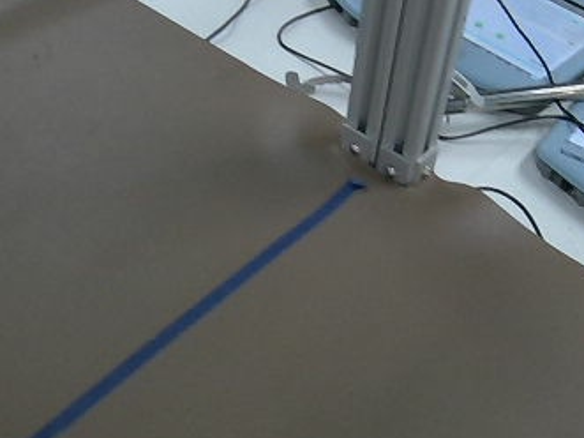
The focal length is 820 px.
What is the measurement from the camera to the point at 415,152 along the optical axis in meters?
0.560

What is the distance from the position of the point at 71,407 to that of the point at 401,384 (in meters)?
0.184

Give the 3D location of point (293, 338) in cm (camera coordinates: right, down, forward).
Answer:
(0.1, 7.1, 48.6)

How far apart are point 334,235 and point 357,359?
100mm

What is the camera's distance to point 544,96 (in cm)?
78.8

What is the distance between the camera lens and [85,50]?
68.0 centimetres

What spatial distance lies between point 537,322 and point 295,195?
0.185 meters

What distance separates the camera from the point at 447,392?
18.26 inches

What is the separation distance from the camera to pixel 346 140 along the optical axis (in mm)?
597

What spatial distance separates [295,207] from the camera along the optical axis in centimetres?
56.4

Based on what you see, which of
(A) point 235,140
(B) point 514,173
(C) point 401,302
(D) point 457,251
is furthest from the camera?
(B) point 514,173

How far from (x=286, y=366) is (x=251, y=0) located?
58.5cm

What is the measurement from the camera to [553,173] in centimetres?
75.3

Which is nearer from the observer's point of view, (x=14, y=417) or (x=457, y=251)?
(x=14, y=417)

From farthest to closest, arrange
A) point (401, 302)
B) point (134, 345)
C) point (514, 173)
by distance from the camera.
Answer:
point (514, 173)
point (401, 302)
point (134, 345)

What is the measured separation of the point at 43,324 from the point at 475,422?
0.840 feet

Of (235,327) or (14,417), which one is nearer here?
(14,417)

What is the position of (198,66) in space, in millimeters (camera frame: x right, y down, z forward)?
(-76, -124, 674)

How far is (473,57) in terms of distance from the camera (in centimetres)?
84.0

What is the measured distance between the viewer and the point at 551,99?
0.790 m

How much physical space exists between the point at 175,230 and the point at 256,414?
0.149 meters

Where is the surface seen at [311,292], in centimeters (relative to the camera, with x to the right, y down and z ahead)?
(1.2, 4.6, 51.2)

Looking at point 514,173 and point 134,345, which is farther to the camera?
point 514,173
